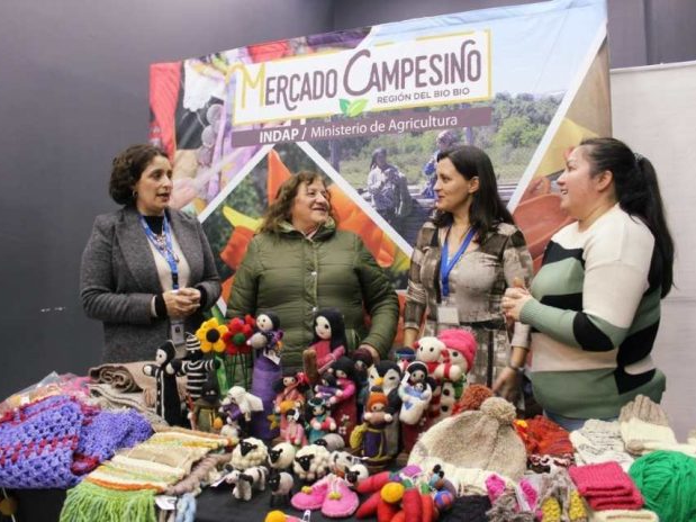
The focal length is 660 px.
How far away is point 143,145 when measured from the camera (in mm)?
2623

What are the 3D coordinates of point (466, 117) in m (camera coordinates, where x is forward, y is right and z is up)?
(2.85, 0.51, 0.62)

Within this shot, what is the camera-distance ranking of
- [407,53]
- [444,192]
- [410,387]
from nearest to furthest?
[410,387] < [444,192] < [407,53]

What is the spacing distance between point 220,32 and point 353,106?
188cm

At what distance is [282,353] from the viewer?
251 centimetres

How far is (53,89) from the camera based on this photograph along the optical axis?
335cm

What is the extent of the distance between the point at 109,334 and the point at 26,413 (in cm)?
65

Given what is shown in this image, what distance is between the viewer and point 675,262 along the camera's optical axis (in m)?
2.64

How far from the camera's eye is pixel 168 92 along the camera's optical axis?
3.47m

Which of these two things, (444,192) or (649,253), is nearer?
(649,253)

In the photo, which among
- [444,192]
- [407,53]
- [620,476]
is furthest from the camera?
[407,53]

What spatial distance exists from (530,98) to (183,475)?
2.02m

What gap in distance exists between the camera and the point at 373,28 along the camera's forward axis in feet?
9.82

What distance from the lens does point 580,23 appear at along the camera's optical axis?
2.65 metres

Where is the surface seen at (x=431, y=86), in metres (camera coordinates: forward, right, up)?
(2.89, 0.36, 0.76)

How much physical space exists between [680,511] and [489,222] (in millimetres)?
1223

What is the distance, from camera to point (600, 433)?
1.68 m

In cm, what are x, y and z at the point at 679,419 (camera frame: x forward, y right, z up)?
(268, 134, -64)

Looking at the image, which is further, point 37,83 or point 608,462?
point 37,83

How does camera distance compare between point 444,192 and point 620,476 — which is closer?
point 620,476

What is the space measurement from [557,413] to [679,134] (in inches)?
54.6

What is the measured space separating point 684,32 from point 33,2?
14.6 feet

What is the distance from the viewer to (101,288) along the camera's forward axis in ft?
8.08
